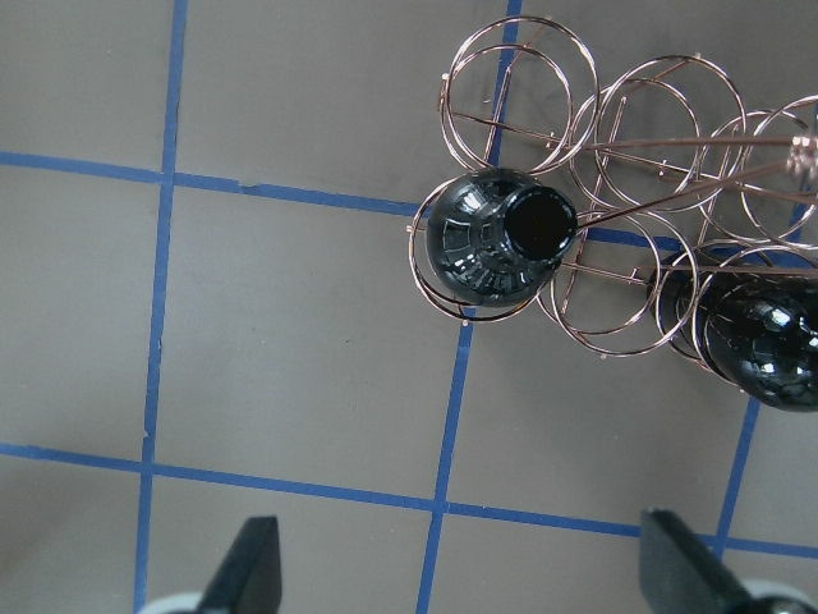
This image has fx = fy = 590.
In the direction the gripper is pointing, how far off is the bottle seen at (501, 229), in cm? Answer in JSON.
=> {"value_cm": 5.2}
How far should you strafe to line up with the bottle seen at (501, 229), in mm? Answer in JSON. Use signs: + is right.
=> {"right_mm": 19}
